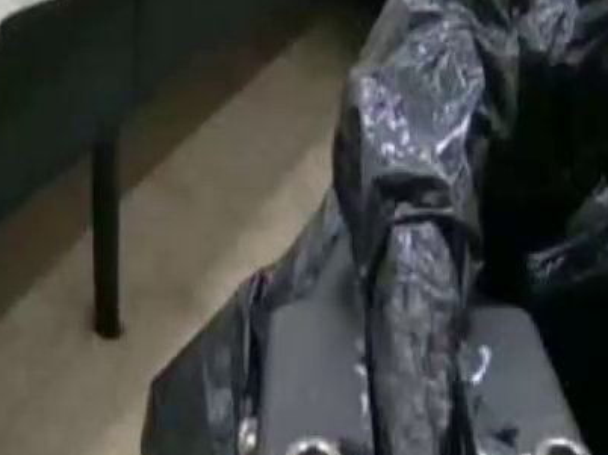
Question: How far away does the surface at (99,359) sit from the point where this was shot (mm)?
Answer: Approximately 730 mm.

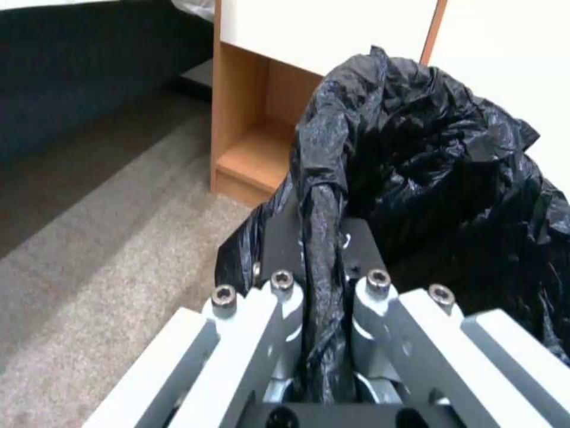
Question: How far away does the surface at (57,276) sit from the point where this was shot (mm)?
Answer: Approximately 499 mm.

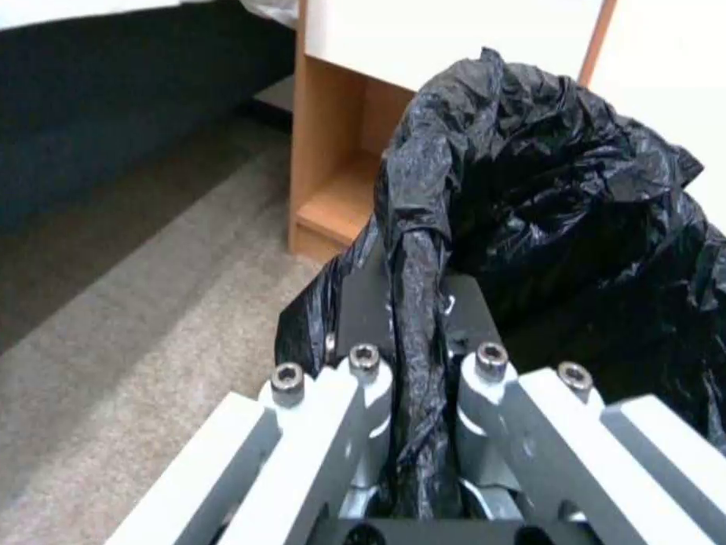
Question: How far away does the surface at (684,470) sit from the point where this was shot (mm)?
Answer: Approximately 65 mm.

